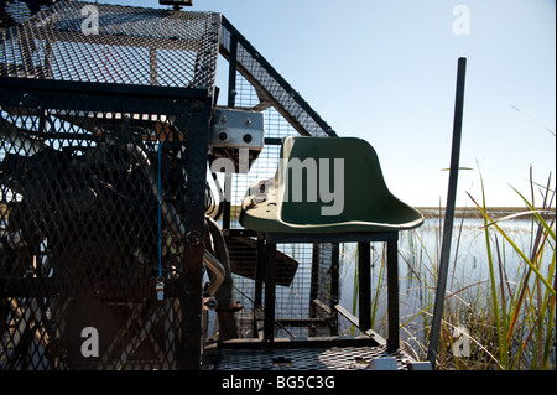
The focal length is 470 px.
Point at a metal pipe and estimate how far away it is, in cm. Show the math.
Location: (447, 214)
Endpoints: (432, 365), (464, 58)
Size in the image = sqrt((464 - 432)**2 + (365 - 58)**2) = 309 px
Physical size ~ 69.1 cm
Depth = focal length * physical size / size in the image = 470 * 69.1 / 309 = 105.1 cm
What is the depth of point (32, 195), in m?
0.970
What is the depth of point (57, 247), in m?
0.963
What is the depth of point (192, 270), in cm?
99.2
